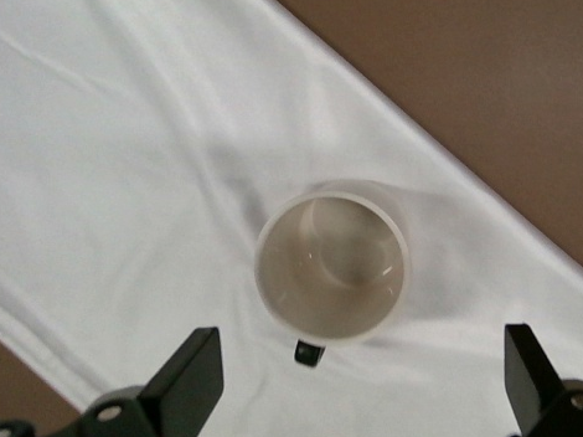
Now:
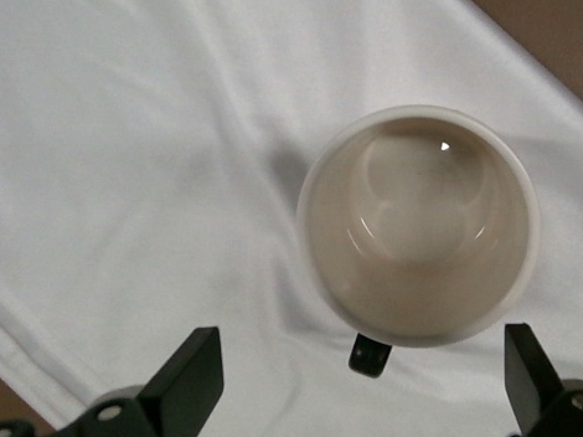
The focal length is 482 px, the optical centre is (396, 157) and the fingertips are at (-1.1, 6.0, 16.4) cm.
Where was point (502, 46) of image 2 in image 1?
[408, 127]
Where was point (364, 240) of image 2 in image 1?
[310, 269]
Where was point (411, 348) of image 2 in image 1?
[337, 347]
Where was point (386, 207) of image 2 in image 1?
[326, 246]
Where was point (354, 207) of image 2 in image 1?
[302, 246]
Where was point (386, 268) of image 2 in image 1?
[326, 289]
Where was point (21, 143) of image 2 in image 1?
[52, 199]
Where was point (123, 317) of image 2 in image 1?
[133, 328]
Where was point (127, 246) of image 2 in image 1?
[135, 275]
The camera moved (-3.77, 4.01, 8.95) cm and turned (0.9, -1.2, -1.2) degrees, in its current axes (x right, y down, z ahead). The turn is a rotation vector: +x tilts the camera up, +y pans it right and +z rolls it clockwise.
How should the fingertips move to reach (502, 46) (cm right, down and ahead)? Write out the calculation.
In image 1: (408, 127)
Lens distortion: small
Without the rotation = (408, 127) rotated by (-0.9, 1.2, 1.2) degrees = (419, 135)
Shift in y = 135 - 46 = 89 px
Pixels from centre = 135 - 157 = -22 px
Depth = (focal length * move down - pixels from centre * move ahead) / shift = (482 * 4.01 - (-22) * 8.95) / 89 = (1932.82 - (-196.9)) / 89 = 2129.72 / 89 = 23.9 cm
Right of the camera = (x - centre x) * depth / focal length = (502 - 396) * 23.9 / 482 = 5.3 cm
Down from the camera = (y - centre y) * depth / focal length = (46 - 157) * 23.9 / 482 = -5.5 cm
From the fingertips = (right, down, depth) - fingertips = (5.3, -5.5, 23.9) - (-1.1, 6.0, 16.4) = (6.4, -11.5, 7.5) cm
Between the fingers? no
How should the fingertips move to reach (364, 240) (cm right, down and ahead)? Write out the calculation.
In image 1: (310, 269)
Lens distortion: small
Without the rotation = (310, 269) rotated by (-0.9, 1.2, 1.2) degrees = (318, 275)
Shift in x = 318 - 364 = -46 px
Pixels from centre = 318 - 396 = -78 px
Depth = (focal length * move right - pixels from centre * move ahead) / shift = (482 * (-3.77) - (-78) * 8.95) / (-46) = (-1817.14 - (-698.1)) / (-46) = -1119.04 / (-46) = 24.3 cm
Right of the camera = (x - centre x) * depth / focal length = (364 - 396) * 24.3 / 482 = -1.6 cm
Down from the camera = (y - centre y) * depth / focal length = (240 - 157) * 24.3 / 482 = 4.2 cm
From the fingertips = (right, down, depth) - fingertips = (-1.6, 4.2, 24.3) - (-1.1, 6.0, 16.4) = (-0.5, -1.8, 7.9) cm
Between the fingers? no
